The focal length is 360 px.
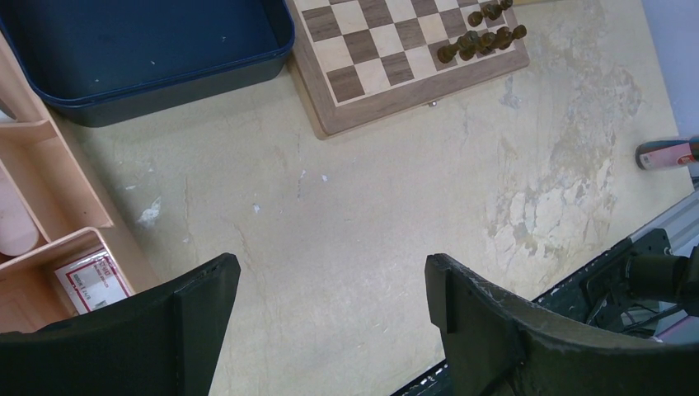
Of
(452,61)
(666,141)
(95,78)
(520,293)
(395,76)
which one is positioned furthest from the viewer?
(666,141)

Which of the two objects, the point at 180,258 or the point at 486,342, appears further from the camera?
the point at 180,258

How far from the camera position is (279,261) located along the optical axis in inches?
12.86

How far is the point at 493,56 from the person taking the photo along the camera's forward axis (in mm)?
410

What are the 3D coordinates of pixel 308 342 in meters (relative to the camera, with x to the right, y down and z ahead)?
(-0.043, 0.133, 0.332)

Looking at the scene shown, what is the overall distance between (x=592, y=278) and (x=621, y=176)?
17.0 centimetres

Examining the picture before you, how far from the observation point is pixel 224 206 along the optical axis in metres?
0.31

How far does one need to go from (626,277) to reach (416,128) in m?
0.38

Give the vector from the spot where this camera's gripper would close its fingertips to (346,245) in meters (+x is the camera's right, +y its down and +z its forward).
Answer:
(0.000, 0.019, 0.205)

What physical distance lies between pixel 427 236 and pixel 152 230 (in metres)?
0.27

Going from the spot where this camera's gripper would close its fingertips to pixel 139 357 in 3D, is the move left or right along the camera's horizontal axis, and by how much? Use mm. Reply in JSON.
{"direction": "left", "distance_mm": 40}

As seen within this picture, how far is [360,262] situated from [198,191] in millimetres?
166

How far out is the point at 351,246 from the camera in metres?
0.35

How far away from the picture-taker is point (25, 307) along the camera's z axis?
238 millimetres

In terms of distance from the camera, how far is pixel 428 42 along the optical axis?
375mm

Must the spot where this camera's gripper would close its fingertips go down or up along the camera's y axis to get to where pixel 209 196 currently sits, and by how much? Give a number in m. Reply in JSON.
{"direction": "up", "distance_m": 0.029}

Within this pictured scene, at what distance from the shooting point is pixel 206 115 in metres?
0.31

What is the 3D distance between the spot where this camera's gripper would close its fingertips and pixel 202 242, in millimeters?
197

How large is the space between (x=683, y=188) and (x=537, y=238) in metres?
0.35

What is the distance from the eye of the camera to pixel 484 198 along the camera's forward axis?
424 mm

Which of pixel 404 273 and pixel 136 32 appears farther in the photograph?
pixel 404 273

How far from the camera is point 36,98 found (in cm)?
22.9

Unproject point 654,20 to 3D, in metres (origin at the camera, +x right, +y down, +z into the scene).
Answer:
(0.517, -0.313, 0.607)

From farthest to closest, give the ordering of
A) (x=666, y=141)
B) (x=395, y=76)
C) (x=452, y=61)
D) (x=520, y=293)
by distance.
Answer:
(x=666, y=141) → (x=520, y=293) → (x=452, y=61) → (x=395, y=76)

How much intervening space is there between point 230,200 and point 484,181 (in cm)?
28.9

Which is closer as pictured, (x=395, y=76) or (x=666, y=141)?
(x=395, y=76)

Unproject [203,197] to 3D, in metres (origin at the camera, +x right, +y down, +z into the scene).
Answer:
(-0.131, -0.003, 0.304)
